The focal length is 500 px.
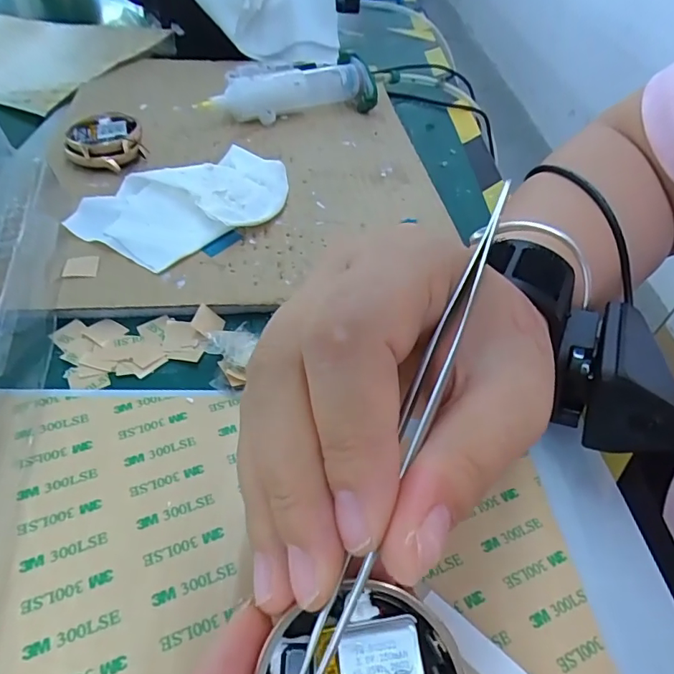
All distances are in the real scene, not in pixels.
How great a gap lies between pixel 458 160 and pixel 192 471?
313mm

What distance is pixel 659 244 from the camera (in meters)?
0.274

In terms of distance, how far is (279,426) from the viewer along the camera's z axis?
105 mm

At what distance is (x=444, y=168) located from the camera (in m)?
0.374

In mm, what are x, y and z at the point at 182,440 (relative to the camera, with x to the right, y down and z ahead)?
(-60, 41, 196)

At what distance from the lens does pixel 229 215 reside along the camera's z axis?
273 mm

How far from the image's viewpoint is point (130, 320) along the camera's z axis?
0.791ft

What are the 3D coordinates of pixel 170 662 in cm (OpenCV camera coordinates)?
(-4.9, 9.5, 14.7)

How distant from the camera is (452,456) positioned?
10.7cm

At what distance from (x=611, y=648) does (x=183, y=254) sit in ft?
0.793

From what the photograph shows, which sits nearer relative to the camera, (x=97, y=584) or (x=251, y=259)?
(x=97, y=584)

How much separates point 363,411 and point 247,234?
20.1 centimetres

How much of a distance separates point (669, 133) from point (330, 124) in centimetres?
22.9

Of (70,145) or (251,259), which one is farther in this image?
(70,145)

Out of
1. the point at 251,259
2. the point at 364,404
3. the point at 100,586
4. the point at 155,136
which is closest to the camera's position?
the point at 364,404

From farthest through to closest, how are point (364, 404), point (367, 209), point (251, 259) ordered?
1. point (367, 209)
2. point (251, 259)
3. point (364, 404)

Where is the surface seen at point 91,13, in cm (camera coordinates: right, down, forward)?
(-25.8, -34.0, 52.7)

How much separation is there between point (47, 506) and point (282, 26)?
0.476 m

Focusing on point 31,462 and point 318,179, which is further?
point 318,179

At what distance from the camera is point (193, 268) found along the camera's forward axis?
255mm

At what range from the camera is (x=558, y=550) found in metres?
0.178

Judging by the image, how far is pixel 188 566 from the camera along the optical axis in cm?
16.5

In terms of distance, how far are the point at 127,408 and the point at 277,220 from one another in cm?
13.9
